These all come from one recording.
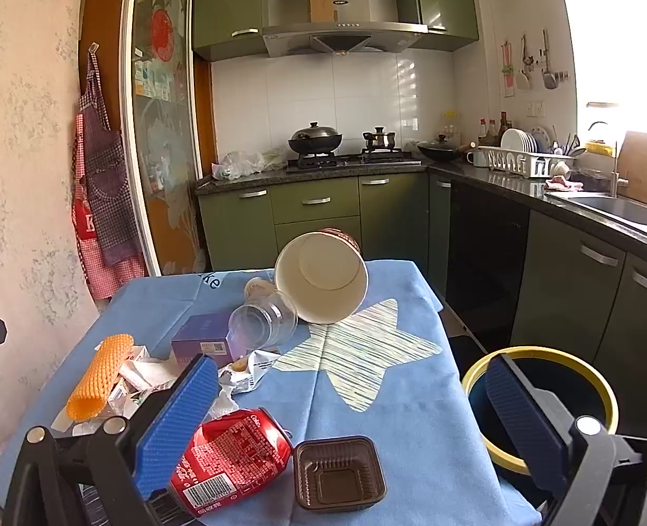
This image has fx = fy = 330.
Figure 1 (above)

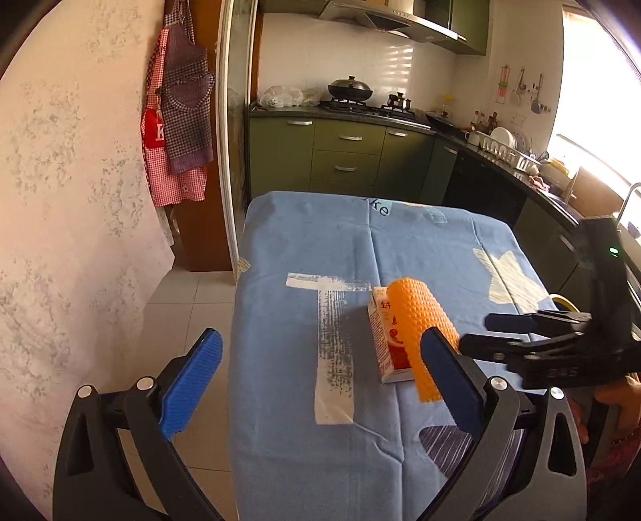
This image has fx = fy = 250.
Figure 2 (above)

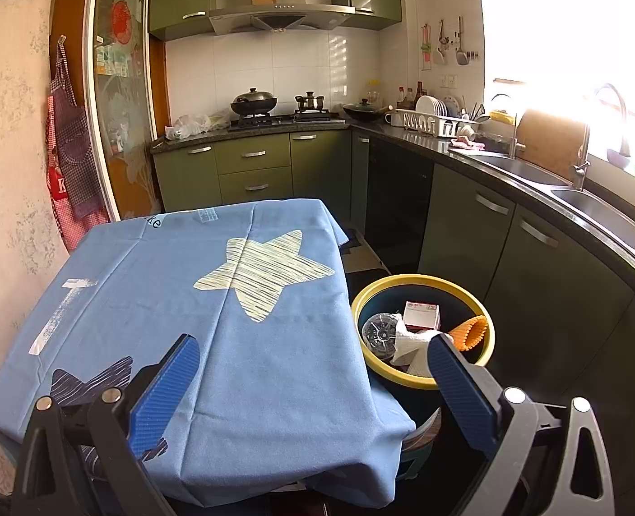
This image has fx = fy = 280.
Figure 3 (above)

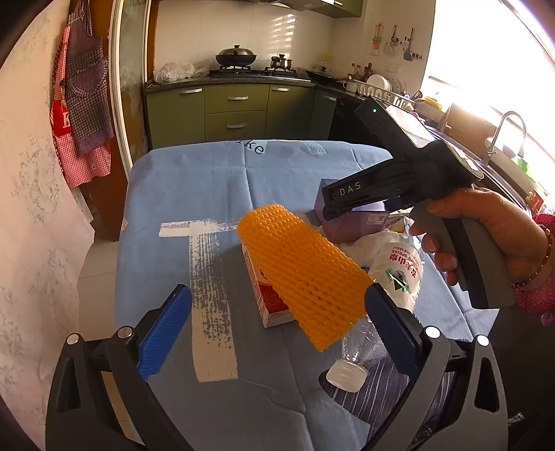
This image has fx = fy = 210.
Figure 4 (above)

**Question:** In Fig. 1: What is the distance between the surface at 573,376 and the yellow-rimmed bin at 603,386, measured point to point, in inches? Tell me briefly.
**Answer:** 2.5 in or so.

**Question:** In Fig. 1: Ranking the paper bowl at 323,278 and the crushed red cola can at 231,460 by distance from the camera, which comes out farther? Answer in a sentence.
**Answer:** It would be the paper bowl.

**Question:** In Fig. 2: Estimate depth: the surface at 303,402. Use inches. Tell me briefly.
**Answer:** Roughly 8.5 in from the viewpoint.

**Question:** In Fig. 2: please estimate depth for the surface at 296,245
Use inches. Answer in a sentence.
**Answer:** It's about 15.5 in away.

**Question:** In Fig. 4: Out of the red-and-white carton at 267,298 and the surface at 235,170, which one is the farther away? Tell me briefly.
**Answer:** Farther: the surface at 235,170

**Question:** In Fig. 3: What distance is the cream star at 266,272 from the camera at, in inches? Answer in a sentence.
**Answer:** The camera is 16.8 in from the cream star at 266,272.

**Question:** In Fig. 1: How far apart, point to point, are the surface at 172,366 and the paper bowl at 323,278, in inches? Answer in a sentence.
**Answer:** My estimate is 10.0 in.

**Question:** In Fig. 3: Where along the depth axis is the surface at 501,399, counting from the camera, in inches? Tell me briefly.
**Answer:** 2.4 in, roughly.

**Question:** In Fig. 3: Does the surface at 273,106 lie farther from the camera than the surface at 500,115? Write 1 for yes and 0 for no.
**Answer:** 1

